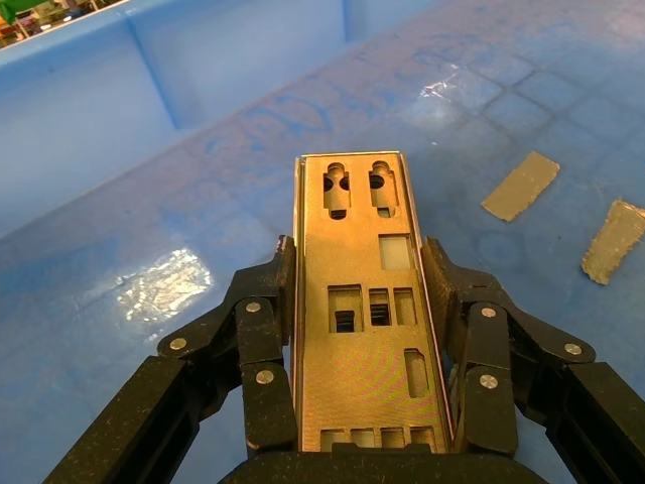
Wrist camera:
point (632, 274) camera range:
16.9cm
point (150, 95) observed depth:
22.5cm
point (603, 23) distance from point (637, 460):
30.4cm
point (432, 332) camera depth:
13.7cm
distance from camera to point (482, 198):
20.2cm
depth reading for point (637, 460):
7.5cm
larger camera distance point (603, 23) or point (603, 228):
point (603, 23)
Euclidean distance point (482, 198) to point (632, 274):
6.8cm
